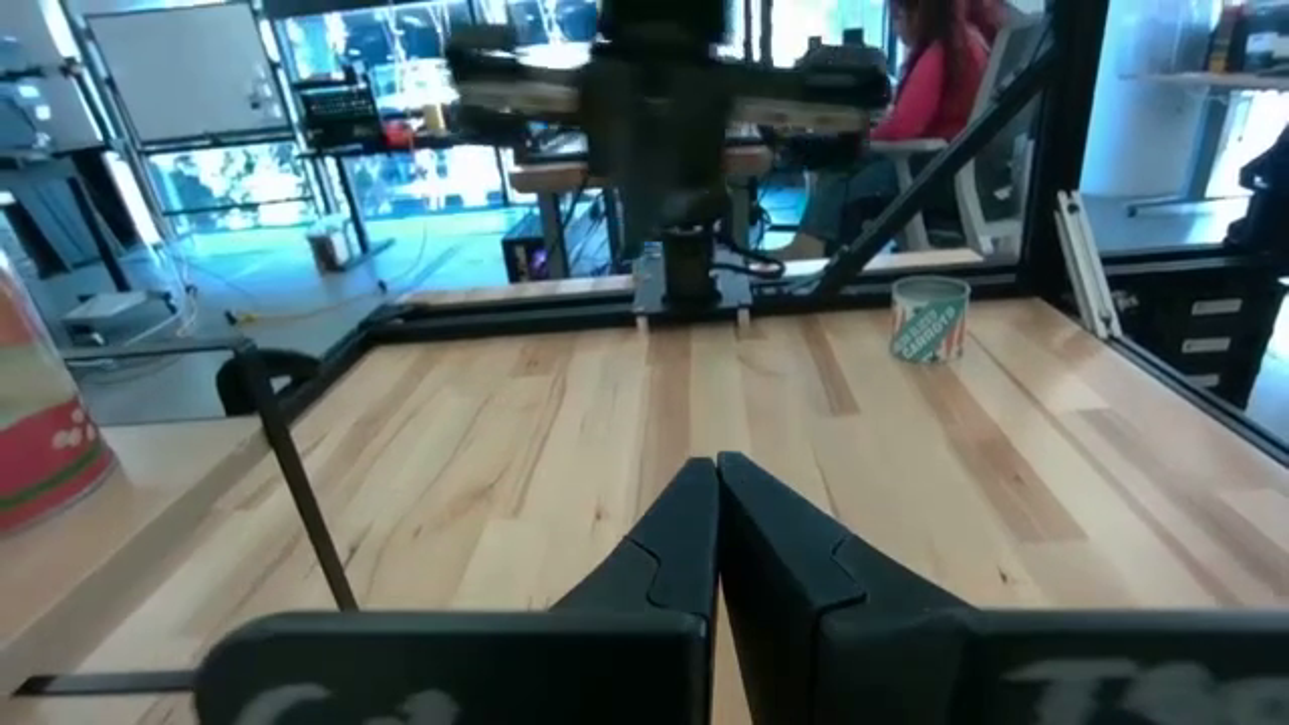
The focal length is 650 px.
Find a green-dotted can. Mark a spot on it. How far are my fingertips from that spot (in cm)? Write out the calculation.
Where the fingertips would meet: at (711, 483), depth: about 11.0 cm
Green-dotted can: at (929, 299), depth: about 55.6 cm
Ahead = object depth - fingertip depth = 55.6 - 11.0 = 44.6 cm
Right of the fingertips: about 22.8 cm
Down from the fingertips: about -7.9 cm
Straight-line distance = sqrt(ahead^2 + right^2 + down^2) = sqrt(44.6^2 + 22.8^2 + (-7.9)^2) = 50.7 cm
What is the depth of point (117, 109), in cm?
357.8
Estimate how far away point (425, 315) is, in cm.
77.6
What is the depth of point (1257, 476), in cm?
39.3
